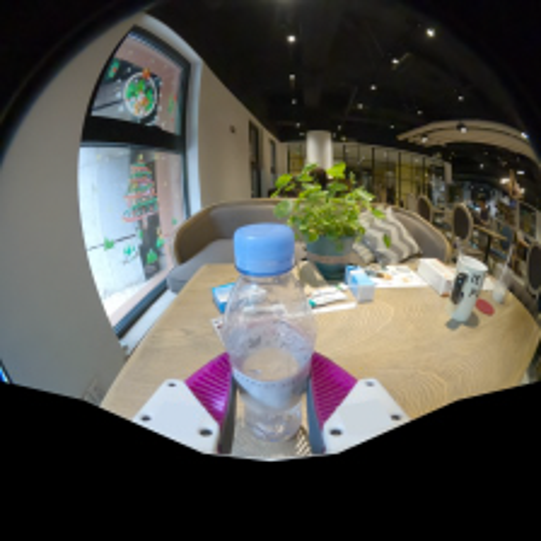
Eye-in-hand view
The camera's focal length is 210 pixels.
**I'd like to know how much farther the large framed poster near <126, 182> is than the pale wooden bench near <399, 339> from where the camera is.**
0.59m

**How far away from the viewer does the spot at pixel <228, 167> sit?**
2.33m

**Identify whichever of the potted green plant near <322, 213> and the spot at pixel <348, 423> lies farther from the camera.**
the potted green plant near <322, 213>

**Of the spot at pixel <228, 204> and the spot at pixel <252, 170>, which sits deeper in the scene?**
the spot at pixel <252, 170>

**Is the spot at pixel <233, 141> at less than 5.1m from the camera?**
yes

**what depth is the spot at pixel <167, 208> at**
1.40m

